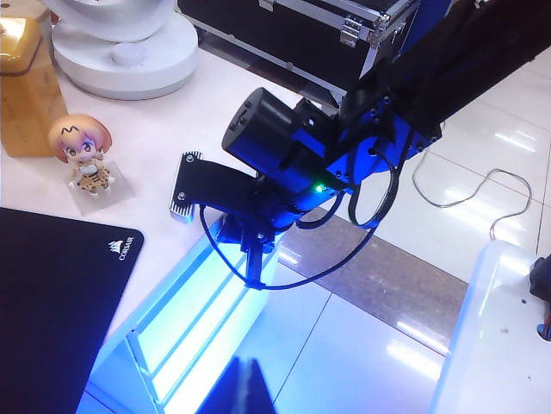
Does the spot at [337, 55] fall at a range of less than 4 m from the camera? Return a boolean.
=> true
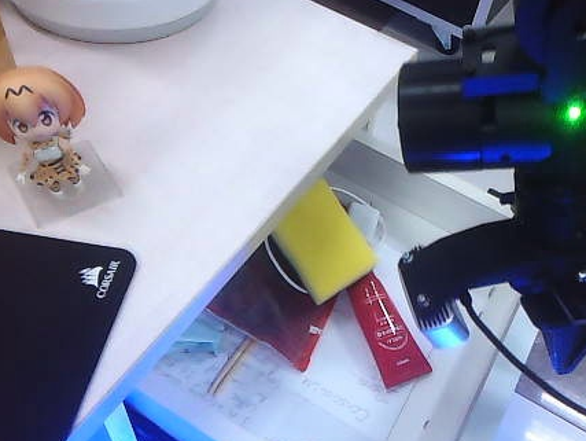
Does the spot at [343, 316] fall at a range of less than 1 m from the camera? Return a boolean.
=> true
